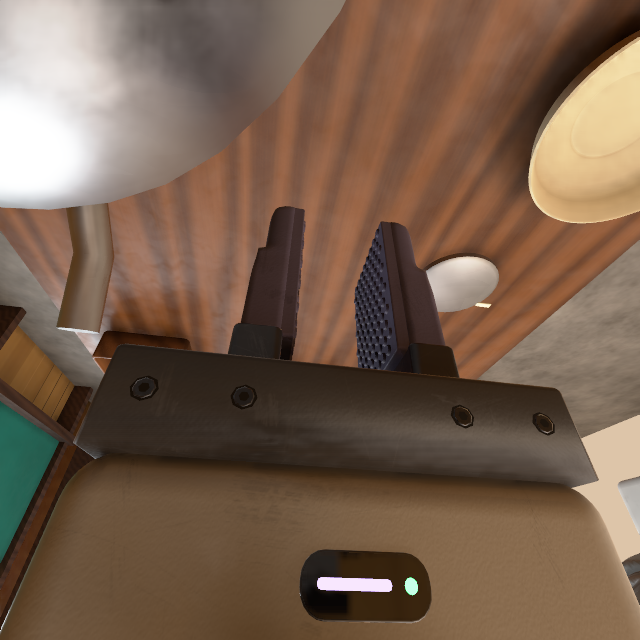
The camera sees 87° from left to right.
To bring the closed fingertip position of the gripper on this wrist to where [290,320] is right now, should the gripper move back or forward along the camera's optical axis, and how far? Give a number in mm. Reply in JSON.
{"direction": "back", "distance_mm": 45}

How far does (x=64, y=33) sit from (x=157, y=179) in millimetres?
52

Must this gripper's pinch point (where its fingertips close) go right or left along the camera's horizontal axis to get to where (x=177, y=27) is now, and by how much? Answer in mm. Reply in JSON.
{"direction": "left", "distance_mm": 32}

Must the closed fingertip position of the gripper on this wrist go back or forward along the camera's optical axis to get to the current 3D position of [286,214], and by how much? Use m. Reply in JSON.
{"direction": "back", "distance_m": 0.021}

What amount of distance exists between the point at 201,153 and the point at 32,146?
4.1 cm

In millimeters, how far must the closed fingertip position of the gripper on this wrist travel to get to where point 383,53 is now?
271

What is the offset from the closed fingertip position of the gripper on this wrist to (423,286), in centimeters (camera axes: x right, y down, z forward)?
(2.5, 1.5, -3.1)

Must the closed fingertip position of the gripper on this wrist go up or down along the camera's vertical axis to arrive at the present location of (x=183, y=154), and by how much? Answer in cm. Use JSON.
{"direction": "up", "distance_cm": 2.5}

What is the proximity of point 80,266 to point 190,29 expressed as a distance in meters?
0.163

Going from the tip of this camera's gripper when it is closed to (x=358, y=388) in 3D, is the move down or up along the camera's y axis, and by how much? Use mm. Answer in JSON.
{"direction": "down", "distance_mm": 38}

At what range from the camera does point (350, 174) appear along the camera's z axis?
38.4cm

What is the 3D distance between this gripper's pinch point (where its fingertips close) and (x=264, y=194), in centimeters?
31.4

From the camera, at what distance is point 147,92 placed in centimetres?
7.3

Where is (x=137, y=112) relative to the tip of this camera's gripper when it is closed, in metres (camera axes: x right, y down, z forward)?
(-0.047, -0.023, -0.052)

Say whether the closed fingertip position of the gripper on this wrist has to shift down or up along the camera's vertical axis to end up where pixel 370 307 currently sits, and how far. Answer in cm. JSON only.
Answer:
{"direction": "down", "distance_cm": 2.0}

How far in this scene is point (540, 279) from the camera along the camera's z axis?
0.511m

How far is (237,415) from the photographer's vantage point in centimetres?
6.0

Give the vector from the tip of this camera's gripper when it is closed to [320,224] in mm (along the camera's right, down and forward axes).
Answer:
(-4, -100, 311)

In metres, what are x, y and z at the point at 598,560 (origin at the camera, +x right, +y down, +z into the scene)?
(0.045, 0.039, 0.055)

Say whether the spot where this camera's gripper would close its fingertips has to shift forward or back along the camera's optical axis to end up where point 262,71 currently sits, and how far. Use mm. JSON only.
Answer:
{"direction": "back", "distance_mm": 47}
